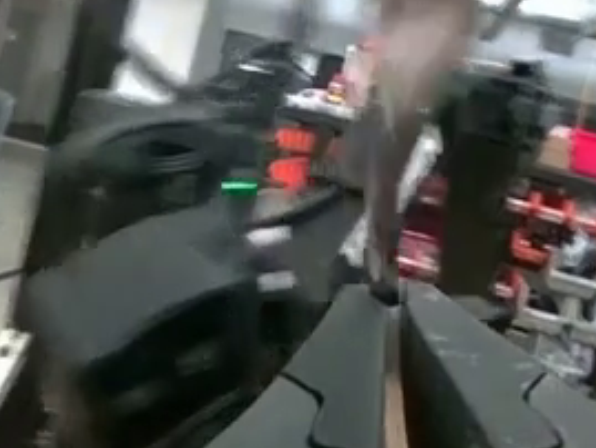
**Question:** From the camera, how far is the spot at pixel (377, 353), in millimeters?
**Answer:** Close to 80 millimeters.

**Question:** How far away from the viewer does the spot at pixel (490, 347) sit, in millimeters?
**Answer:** Approximately 82 millimeters.

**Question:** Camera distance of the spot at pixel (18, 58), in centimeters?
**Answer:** 474.6 centimeters or so.

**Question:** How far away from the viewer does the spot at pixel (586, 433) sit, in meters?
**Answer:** About 0.063 meters.

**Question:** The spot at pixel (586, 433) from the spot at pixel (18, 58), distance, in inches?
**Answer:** approx 203.3 inches

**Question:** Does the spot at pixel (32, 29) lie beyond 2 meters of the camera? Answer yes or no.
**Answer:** Yes

